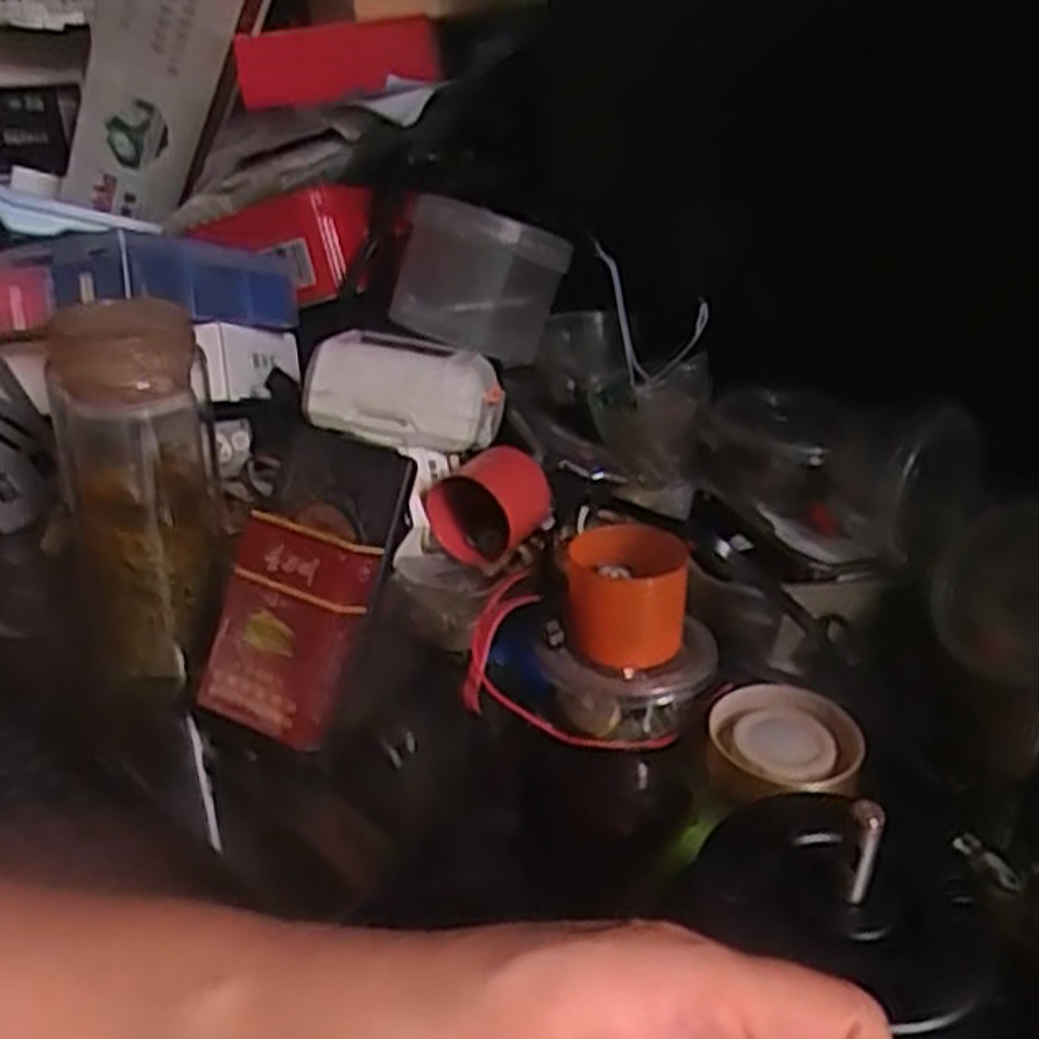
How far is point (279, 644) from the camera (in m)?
0.43
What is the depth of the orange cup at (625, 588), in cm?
46.9
